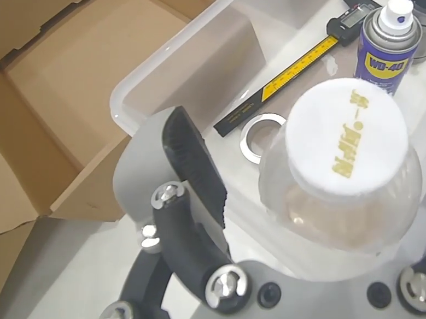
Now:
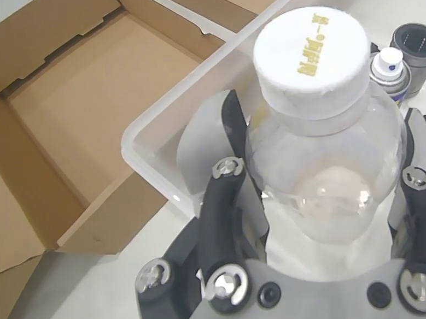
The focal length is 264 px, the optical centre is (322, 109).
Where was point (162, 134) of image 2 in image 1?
[155, 96]
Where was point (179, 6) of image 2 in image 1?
out of view
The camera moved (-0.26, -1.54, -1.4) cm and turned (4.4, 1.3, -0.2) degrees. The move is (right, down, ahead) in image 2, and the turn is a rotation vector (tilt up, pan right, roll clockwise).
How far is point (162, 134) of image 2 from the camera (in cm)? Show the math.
In image 1: (155, 96)
Lens distortion: too large to triangulate
Depth by eye ≈ 19.9 cm
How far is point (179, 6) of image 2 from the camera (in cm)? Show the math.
In image 1: out of view, so can't triangulate
Depth by eye ≈ 40.2 cm
